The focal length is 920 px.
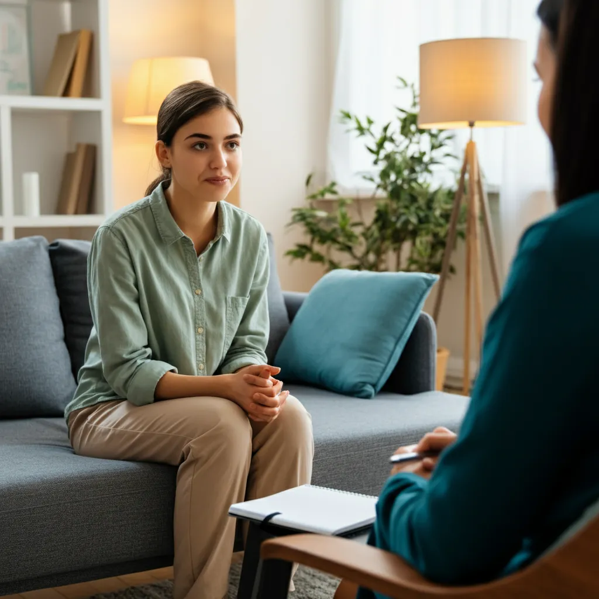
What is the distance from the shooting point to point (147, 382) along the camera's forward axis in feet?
6.14

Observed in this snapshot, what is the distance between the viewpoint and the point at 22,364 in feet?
7.48

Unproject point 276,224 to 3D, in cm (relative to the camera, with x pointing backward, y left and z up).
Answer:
(-477, 12, 39)

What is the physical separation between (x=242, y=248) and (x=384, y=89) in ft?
8.86

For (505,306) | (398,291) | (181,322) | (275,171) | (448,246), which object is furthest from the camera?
(275,171)

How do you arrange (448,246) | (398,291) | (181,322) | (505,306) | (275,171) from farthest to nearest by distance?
1. (275,171)
2. (448,246)
3. (398,291)
4. (181,322)
5. (505,306)

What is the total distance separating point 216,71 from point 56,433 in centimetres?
306

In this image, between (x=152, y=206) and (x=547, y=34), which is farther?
(x=152, y=206)

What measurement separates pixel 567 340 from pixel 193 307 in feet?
4.55

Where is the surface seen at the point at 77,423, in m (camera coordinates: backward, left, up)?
(-2.00, 0.48, -0.27)

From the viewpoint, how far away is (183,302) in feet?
6.62

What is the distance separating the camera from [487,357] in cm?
78

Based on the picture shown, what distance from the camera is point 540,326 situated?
736 millimetres

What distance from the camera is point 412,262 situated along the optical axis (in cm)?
403

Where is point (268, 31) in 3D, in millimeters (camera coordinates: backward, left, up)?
(-4703, 156, 1365)

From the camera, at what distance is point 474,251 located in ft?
12.0

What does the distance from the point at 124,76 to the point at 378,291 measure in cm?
258

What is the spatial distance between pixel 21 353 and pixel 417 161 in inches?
86.9

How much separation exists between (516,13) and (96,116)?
1.86 metres

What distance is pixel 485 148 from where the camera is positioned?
412 cm

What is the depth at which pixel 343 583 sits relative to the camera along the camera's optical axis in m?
1.30

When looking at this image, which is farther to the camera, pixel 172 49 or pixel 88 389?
pixel 172 49

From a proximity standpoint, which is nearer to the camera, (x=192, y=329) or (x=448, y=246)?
(x=192, y=329)
